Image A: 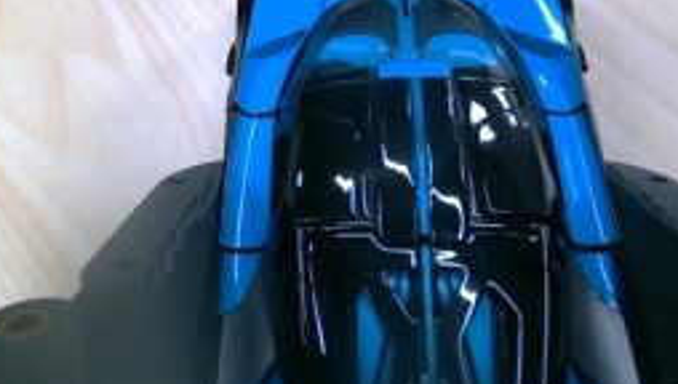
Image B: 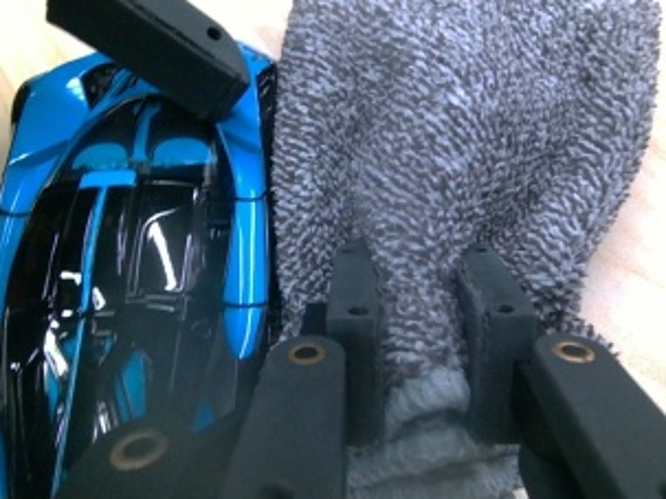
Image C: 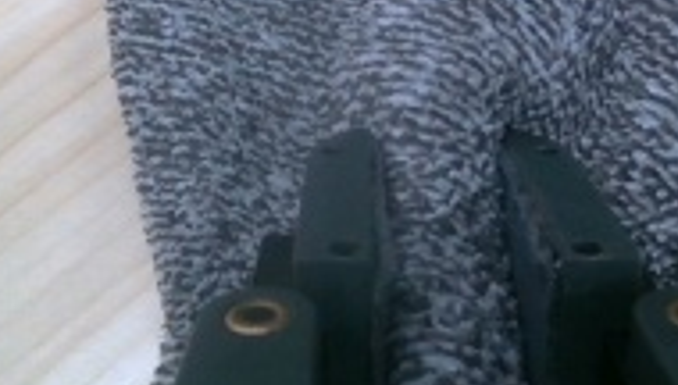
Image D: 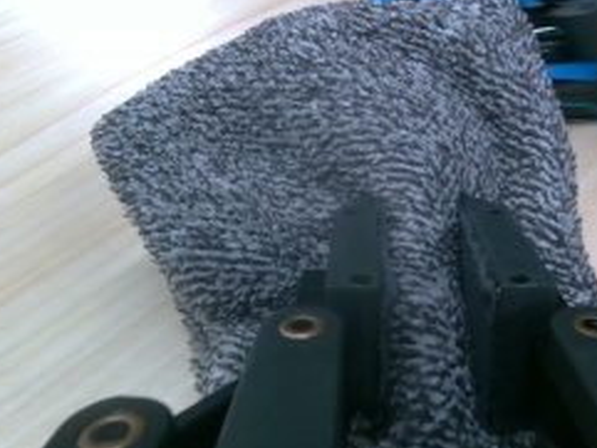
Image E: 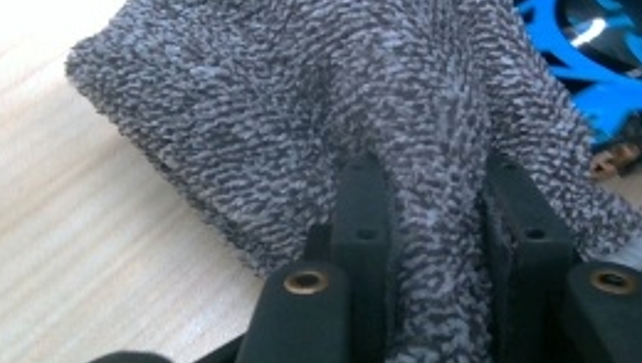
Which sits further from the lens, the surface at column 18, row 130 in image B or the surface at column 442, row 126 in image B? surface at column 18, row 130 in image B
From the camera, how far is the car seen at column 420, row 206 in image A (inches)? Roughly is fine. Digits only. 3
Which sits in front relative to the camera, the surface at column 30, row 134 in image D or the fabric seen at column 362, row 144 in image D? fabric seen at column 362, row 144 in image D
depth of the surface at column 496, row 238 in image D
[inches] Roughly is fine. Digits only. 3
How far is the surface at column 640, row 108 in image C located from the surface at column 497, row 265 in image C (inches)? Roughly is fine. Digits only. 1
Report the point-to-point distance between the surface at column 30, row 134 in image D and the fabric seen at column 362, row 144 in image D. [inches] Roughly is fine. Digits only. 6
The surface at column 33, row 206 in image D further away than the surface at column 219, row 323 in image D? Yep
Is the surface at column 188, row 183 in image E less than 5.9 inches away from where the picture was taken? Yep
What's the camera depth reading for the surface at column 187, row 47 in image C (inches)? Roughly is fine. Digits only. 5
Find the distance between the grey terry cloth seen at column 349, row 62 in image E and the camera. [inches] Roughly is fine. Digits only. 4
